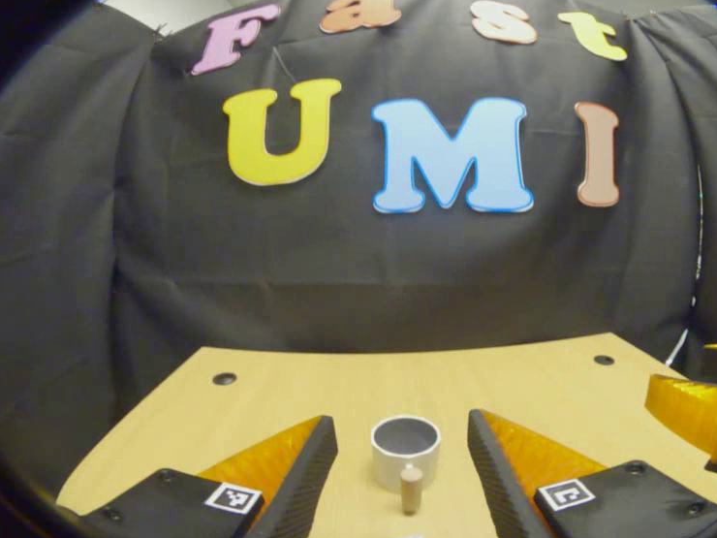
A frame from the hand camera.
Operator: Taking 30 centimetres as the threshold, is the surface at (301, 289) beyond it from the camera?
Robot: yes
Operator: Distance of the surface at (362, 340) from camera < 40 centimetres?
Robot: no
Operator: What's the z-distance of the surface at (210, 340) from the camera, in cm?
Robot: approx. 67.5 centimetres
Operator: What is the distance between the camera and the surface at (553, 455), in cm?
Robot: approx. 7.9 centimetres
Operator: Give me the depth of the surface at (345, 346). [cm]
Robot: approx. 64.3 centimetres
